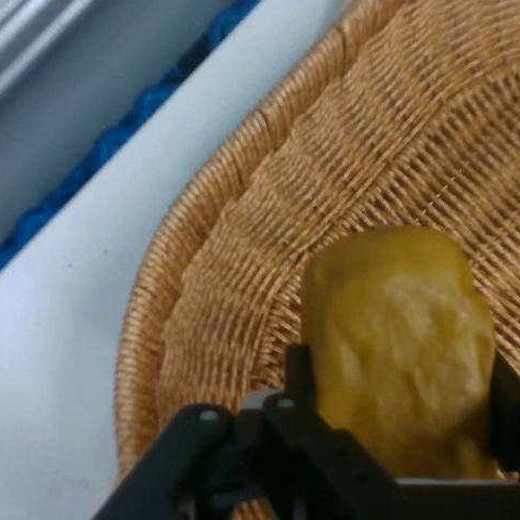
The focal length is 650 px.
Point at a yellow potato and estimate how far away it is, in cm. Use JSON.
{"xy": [401, 347], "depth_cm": 15.1}
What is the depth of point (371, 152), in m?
0.308
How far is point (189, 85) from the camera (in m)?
0.346
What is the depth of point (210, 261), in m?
0.275
